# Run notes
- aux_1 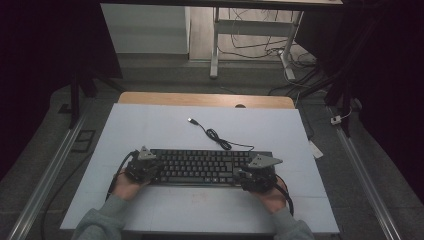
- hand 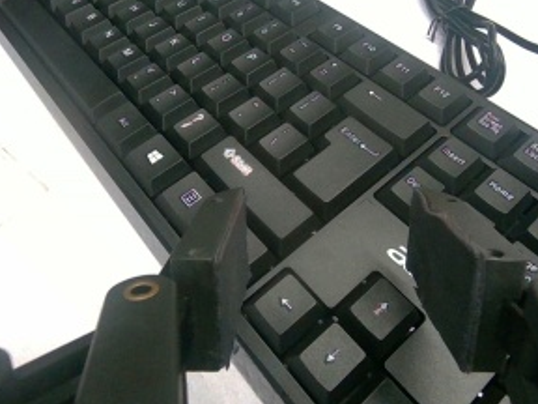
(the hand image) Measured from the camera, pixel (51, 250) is 154 millimetres away.
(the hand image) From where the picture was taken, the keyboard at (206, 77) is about 170 millimetres away.
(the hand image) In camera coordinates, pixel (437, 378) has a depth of 104 millimetres.
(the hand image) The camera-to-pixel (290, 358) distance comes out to 109 millimetres.
